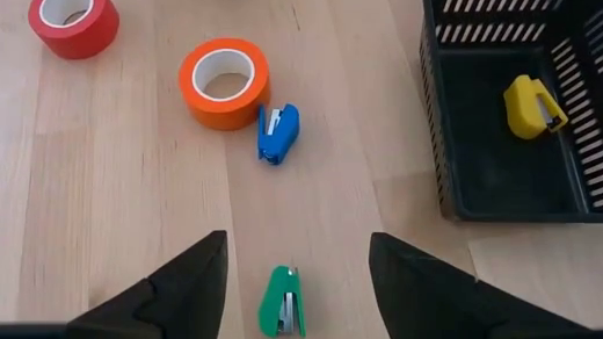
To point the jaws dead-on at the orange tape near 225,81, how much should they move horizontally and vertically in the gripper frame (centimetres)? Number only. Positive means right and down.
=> (-4.2, -2.9)
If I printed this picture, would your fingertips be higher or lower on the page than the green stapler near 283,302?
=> higher
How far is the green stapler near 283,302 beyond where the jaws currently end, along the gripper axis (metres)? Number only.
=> 0.075
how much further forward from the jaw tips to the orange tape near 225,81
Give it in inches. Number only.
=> 7.5
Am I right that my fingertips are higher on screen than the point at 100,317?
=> yes
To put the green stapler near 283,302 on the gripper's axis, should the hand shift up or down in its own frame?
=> down
